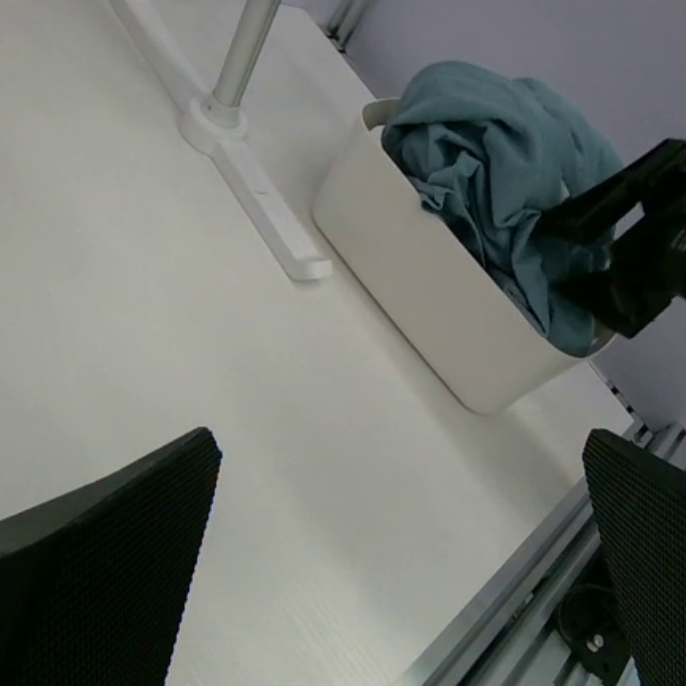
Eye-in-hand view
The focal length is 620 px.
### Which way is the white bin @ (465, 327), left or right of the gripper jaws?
Right

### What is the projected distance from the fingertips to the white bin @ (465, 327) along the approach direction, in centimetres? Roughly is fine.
Roughly 28 centimetres

